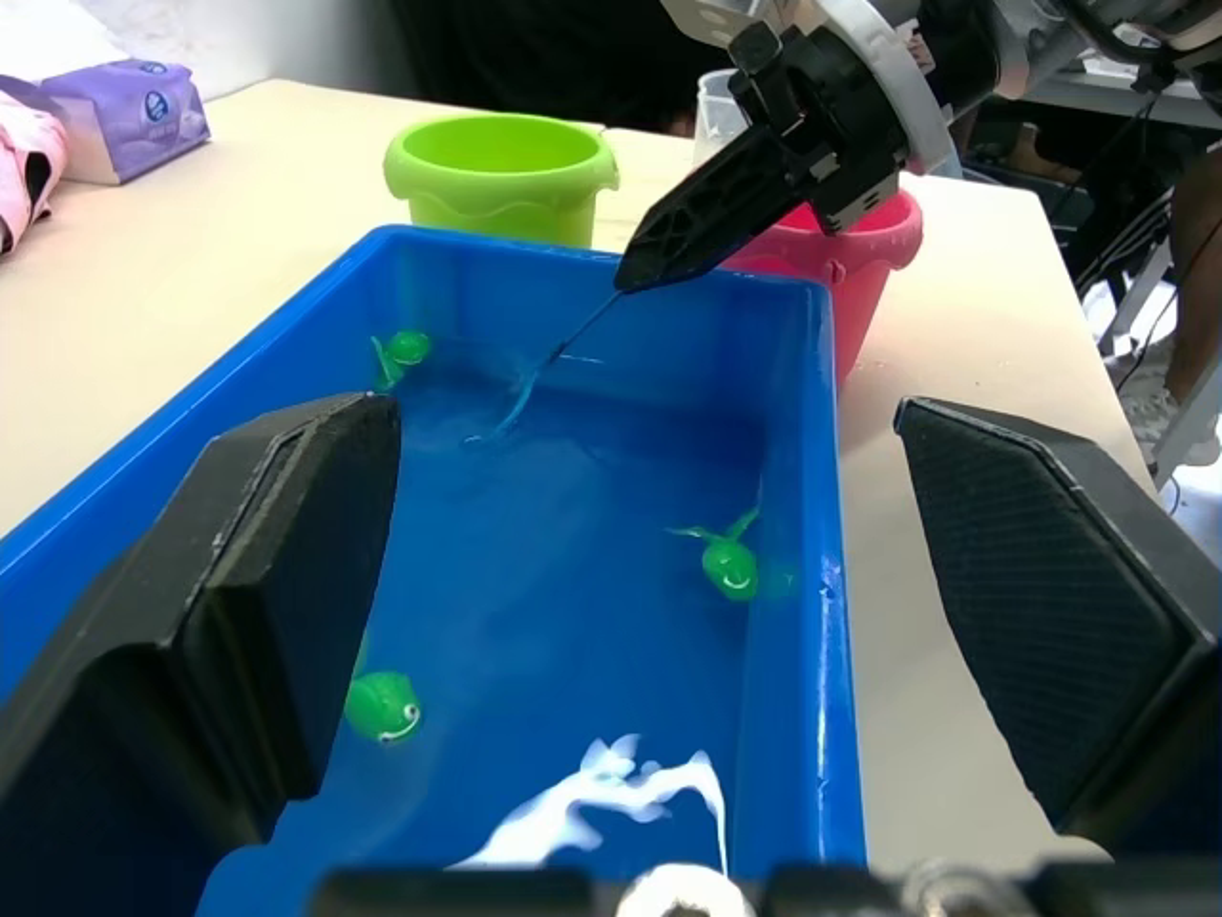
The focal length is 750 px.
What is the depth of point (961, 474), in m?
0.08
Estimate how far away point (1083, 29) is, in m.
0.22
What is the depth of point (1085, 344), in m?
0.43
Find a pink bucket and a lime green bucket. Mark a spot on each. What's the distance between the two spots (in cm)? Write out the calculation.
Pink bucket: pixel (854, 262), depth ~ 26.8 cm
Lime green bucket: pixel (503, 195), depth ~ 33.1 cm
Difference in the image plane ~ 14.2 cm
Depth difference = 33.1 - 26.8 = 6.3 cm
Distance = sqrt(difference in the image plane**2 + depth difference**2) = sqrt(14.2**2 + 6.3**2) = 15.5 cm
